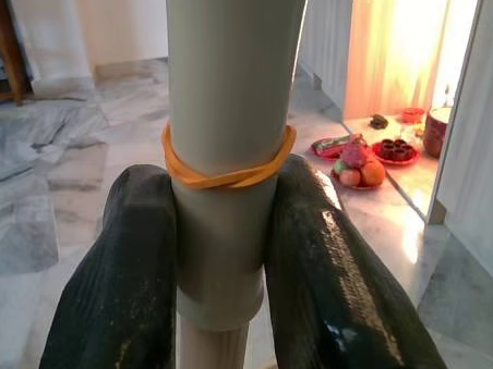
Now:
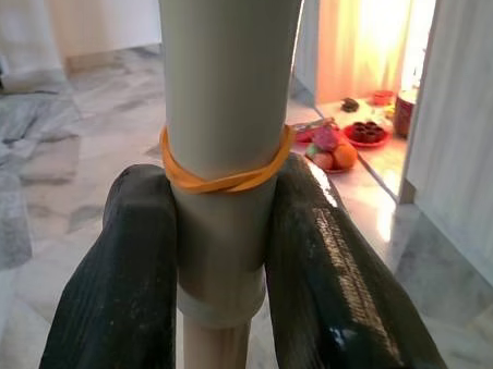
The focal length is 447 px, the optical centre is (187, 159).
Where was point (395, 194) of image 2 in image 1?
[424, 214]
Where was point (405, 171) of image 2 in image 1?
[435, 191]
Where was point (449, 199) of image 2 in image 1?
[482, 222]
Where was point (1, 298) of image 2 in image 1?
[28, 301]
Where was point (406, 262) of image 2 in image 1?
[435, 284]
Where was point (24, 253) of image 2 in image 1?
[50, 256]
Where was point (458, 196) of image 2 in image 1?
[492, 219]
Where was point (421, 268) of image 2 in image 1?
[451, 290]
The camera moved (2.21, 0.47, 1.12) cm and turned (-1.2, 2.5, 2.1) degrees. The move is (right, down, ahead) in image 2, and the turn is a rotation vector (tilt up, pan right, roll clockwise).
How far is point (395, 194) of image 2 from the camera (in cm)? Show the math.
Match in image 1: (424, 214)
Lens distortion: small
With the camera's turn undone = (424, 214) rotated by (1.2, -2.5, -2.1) degrees = (401, 195)
Shift in x = 401 - 395 = 6 px, too small to triangulate
Depth by eye ~ 126.0 cm
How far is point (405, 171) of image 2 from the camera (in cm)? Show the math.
Match in image 1: (435, 191)
Lens distortion: small
With the camera's turn undone = (435, 191) rotated by (1.2, -2.5, -2.1) degrees = (411, 172)
Shift in x = 411 - 405 = 6 px, too small to triangulate
Depth by eye ~ 118.9 cm
